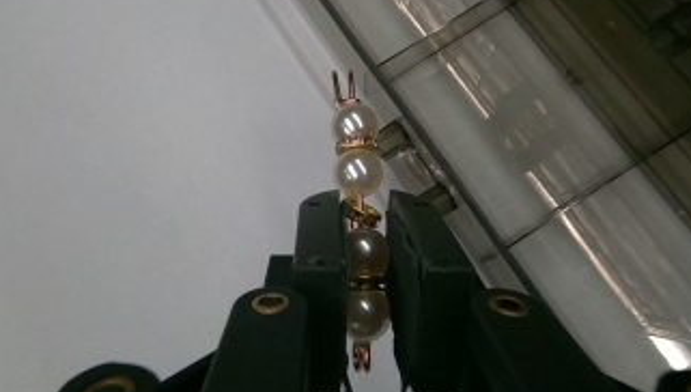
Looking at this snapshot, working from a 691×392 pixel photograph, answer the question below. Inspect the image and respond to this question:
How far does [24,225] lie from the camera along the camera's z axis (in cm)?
16.8

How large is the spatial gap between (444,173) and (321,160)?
50mm

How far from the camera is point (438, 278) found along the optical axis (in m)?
0.072

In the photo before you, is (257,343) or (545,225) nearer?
(257,343)

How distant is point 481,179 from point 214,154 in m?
0.097

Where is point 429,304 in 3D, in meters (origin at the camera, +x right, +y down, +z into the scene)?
(0.013, 0.017, 0.073)

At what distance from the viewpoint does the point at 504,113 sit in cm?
17.2

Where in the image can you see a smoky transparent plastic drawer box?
(552, 117)

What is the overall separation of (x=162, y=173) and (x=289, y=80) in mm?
59

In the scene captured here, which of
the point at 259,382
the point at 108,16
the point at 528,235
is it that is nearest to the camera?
the point at 259,382

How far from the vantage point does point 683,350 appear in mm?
154

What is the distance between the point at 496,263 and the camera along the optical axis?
0.521 feet

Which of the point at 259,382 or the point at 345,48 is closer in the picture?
the point at 259,382

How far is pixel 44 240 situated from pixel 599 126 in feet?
0.676

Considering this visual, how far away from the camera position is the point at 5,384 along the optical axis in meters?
0.156

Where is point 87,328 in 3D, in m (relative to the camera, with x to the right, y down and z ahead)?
(-0.092, 0.047, 0.159)

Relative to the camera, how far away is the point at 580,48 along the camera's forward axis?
0.166 meters

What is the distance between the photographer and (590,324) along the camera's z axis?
0.157 m
